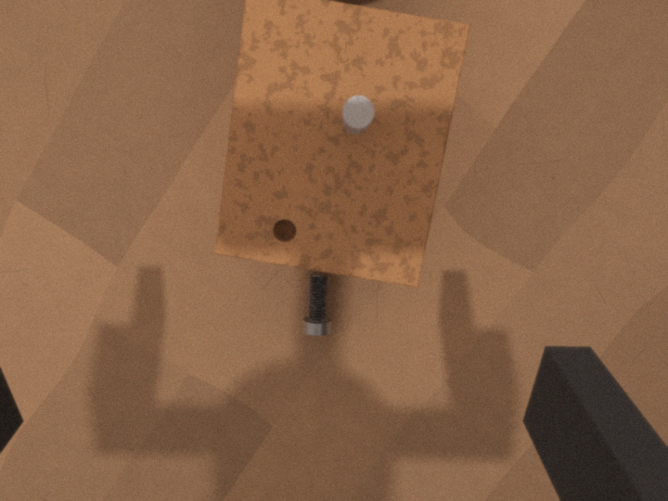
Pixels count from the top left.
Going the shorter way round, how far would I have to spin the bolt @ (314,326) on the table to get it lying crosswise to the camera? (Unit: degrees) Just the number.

88

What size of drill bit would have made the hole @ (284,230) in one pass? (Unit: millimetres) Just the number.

7

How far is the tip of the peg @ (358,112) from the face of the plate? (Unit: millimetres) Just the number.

20

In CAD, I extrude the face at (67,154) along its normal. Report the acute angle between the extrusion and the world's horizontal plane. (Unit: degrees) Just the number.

90

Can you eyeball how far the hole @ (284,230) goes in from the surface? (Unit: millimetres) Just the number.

6

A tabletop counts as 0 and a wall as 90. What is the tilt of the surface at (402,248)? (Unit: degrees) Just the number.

0

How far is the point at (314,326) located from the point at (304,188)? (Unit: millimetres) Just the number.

75

